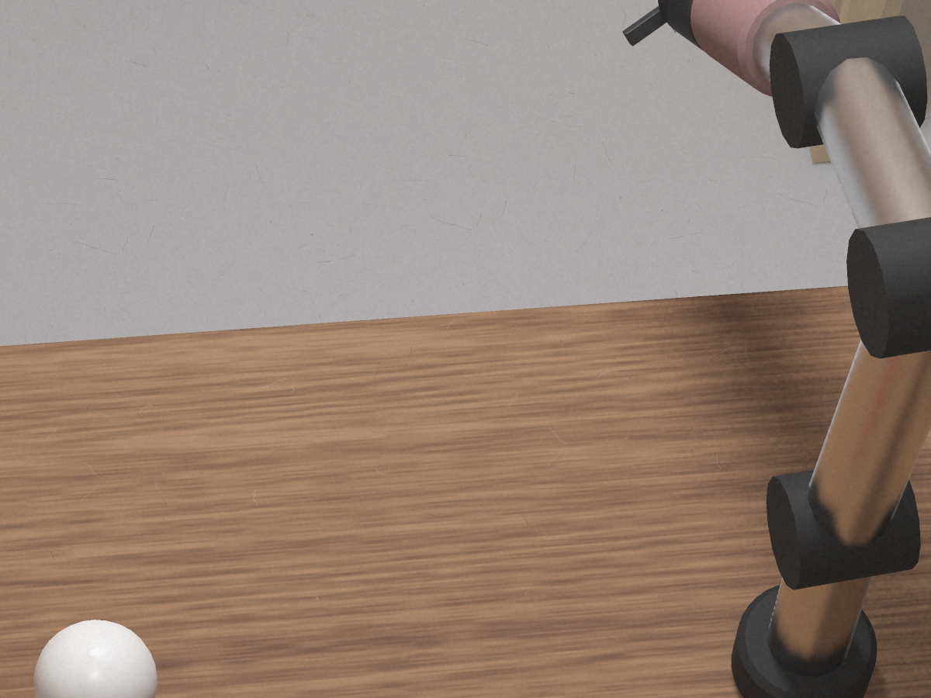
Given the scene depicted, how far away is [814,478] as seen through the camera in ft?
5.441

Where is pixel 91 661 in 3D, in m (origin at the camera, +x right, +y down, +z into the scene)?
(-0.199, 0.167, 1.747)

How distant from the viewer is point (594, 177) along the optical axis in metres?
3.115

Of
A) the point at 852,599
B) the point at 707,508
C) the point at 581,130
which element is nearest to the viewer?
the point at 852,599

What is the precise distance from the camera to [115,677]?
1.747 meters

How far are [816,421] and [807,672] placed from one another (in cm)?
19.2

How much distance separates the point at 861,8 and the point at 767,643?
1.238 m

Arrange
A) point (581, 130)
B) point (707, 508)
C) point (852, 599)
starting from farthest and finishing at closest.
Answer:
1. point (581, 130)
2. point (707, 508)
3. point (852, 599)

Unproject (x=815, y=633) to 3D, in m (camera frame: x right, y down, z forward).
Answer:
(0.188, 0.153, 1.757)

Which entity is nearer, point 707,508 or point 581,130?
point 707,508

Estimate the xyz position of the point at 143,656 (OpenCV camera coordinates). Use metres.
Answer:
(-0.174, 0.166, 1.765)

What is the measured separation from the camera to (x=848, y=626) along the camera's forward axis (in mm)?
1759

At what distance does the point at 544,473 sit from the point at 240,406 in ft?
0.599

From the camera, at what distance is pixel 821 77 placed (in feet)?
5.357

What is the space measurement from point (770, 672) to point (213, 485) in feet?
1.114

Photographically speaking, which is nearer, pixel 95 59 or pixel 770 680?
pixel 770 680

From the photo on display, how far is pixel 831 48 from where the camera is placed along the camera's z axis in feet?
5.377

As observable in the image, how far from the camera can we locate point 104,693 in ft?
5.726

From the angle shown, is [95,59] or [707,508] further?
[95,59]

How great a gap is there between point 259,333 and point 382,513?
0.142m

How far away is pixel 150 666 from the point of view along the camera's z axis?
1.769 metres

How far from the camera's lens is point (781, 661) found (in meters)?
1.798

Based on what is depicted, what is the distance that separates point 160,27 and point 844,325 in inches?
53.55
